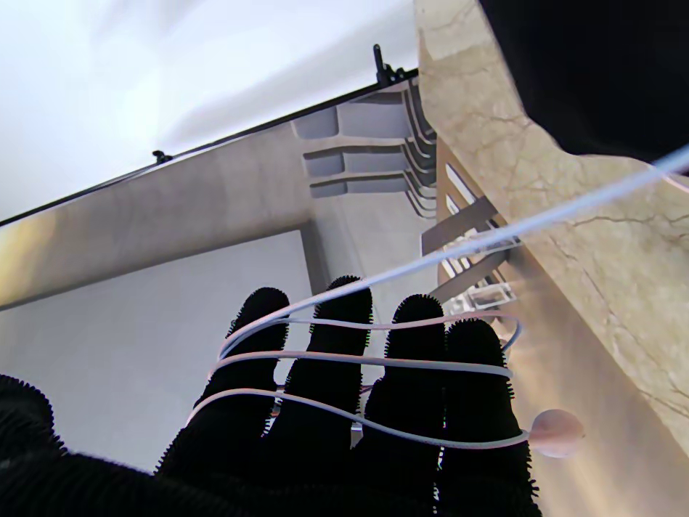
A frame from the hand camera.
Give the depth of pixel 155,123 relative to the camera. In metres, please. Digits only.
1.47
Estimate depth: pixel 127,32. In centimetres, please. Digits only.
124
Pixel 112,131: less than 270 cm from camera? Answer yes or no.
yes
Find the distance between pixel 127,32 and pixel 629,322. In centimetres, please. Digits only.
152
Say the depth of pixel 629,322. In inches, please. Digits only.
16
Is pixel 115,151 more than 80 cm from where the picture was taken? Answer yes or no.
yes
